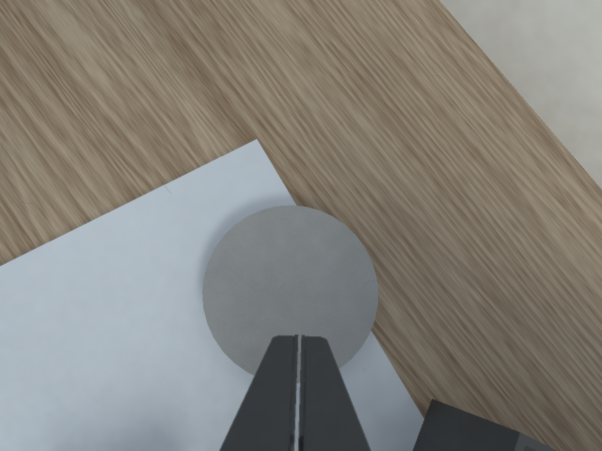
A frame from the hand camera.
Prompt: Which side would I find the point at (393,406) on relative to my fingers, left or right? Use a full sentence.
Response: For alignment with the point at (393,406), the direction of travel is right.

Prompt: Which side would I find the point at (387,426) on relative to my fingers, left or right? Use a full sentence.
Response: For alignment with the point at (387,426), the direction of travel is right.

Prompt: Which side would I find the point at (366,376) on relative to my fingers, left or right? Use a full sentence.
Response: For alignment with the point at (366,376), the direction of travel is right.

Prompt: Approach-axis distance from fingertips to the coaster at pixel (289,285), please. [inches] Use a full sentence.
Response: Along where the gripper points, the separation between its tips and the coaster at pixel (289,285) is 3.5 inches.

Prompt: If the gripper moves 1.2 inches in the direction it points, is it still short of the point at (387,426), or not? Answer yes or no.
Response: yes

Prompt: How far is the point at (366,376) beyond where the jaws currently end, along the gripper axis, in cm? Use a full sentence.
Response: The point at (366,376) lies ahead of the gripper tips, along the gripper axis, by 6.8 centimeters.

